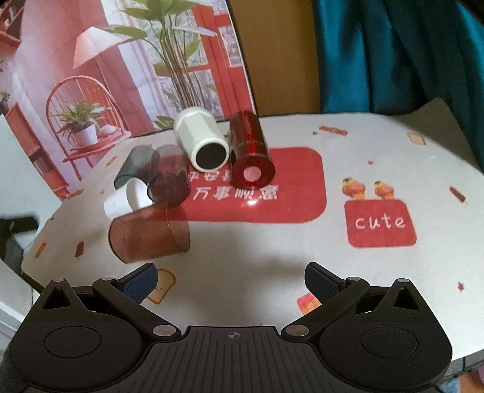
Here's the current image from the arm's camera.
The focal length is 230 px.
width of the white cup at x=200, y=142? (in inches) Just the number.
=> 2.7
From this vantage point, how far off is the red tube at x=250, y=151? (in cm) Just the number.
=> 29.8
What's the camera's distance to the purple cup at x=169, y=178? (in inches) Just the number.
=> 12.3
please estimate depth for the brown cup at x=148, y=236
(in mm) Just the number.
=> 243
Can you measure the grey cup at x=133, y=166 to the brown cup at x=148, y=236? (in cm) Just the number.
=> 17.4
